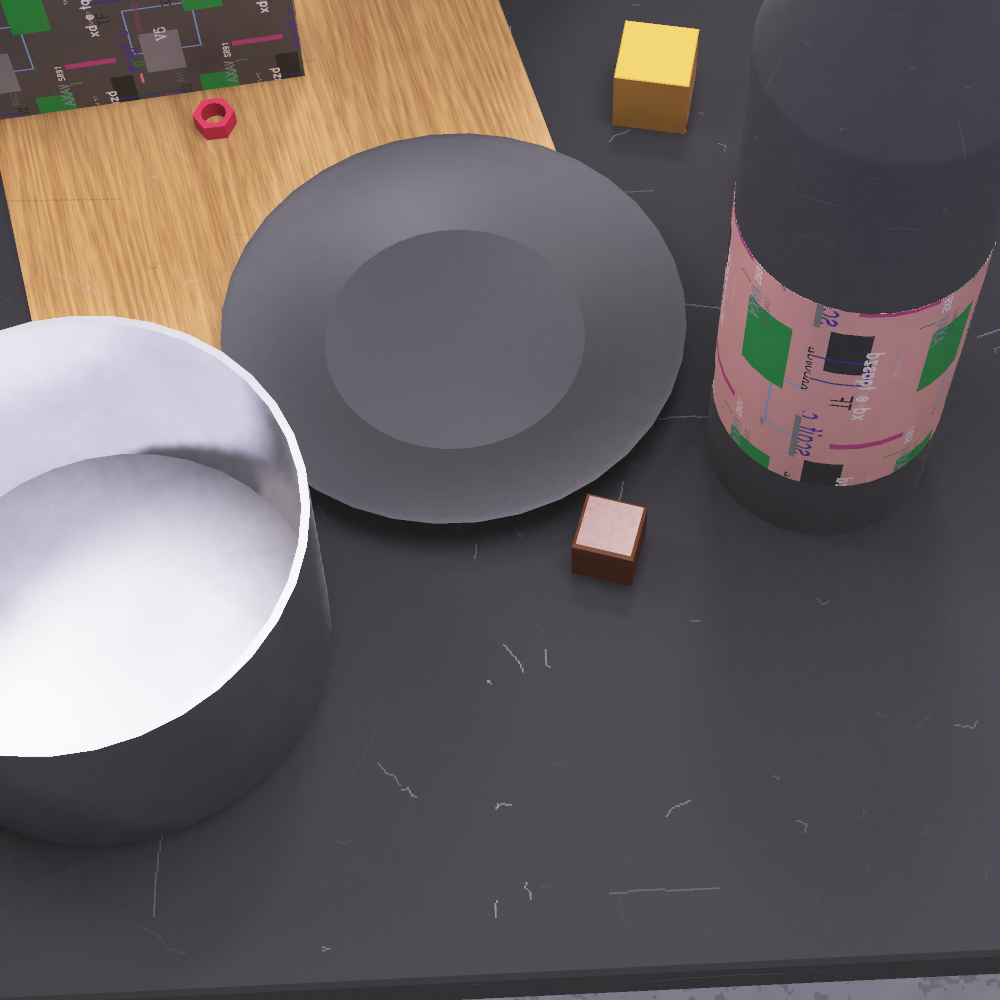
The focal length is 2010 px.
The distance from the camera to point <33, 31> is eighty-five centimetres.
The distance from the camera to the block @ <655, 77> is eighty-five centimetres.
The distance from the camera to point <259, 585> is seventy-seven centimetres.
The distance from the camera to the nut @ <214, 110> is eighty-nine centimetres.
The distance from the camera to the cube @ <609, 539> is seventy-six centimetres.
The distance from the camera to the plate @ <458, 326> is eighty-three centimetres.
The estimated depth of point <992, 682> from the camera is seventy-five centimetres.
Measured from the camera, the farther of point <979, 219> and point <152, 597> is point <152, 597>.
